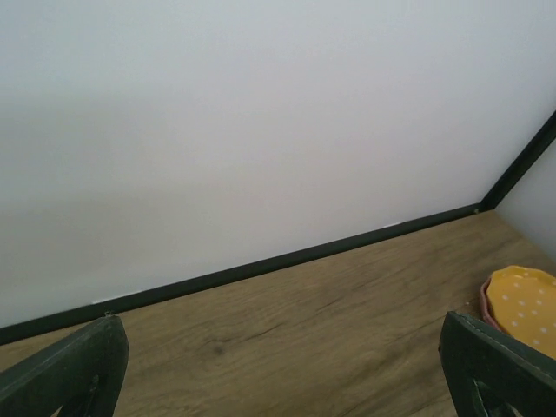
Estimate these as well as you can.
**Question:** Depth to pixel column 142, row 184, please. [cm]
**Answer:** I'd estimate 37.9 cm.

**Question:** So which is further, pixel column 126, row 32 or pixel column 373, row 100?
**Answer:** It's pixel column 373, row 100.

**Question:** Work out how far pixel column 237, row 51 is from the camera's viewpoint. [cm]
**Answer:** Approximately 32.2 cm.

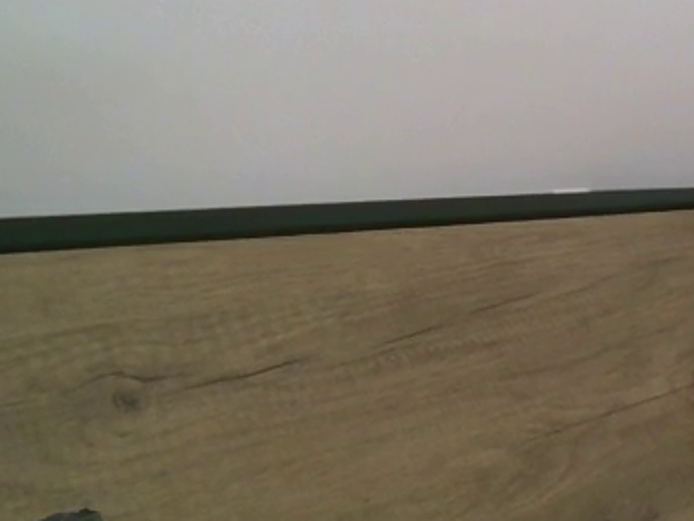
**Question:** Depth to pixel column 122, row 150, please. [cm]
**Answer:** I'd estimate 46.5 cm.

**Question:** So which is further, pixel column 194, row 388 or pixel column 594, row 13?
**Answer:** It's pixel column 594, row 13.

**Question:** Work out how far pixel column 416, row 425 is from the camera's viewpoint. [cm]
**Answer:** Approximately 46.6 cm.

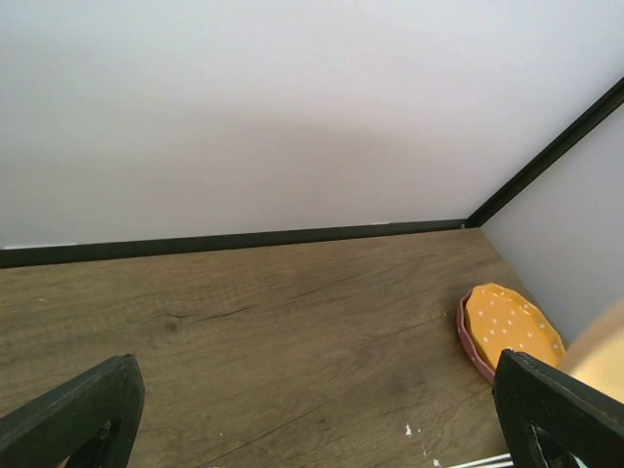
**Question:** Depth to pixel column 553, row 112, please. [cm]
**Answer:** I'd estimate 69.5 cm.

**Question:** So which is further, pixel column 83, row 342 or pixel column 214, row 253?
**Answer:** It's pixel column 214, row 253.

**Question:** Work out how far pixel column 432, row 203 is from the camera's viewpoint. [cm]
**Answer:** Approximately 78.4 cm.

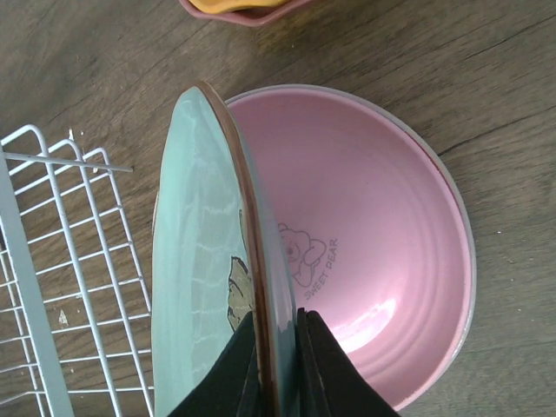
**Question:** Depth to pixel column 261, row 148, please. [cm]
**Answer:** I'd estimate 20.4 cm.

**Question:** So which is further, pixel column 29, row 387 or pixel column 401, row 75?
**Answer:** It's pixel column 29, row 387.

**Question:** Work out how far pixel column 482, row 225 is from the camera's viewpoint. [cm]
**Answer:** Approximately 18.9 cm.

